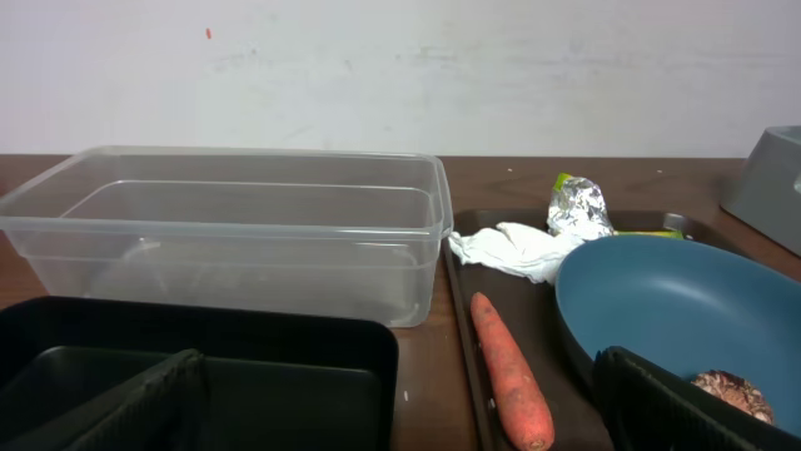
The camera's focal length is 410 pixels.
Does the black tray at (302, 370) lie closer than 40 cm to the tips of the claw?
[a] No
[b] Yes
b

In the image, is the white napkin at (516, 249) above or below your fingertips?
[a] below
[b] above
b

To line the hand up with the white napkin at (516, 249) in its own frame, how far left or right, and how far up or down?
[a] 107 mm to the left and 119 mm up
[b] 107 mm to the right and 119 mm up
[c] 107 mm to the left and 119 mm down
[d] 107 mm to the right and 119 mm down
d

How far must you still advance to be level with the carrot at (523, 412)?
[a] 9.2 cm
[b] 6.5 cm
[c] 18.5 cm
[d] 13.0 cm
a

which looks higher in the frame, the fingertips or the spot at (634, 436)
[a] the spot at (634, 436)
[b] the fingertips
b

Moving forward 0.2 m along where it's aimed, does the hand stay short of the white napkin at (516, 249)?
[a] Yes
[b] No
a

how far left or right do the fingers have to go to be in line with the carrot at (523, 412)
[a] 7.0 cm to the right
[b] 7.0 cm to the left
a

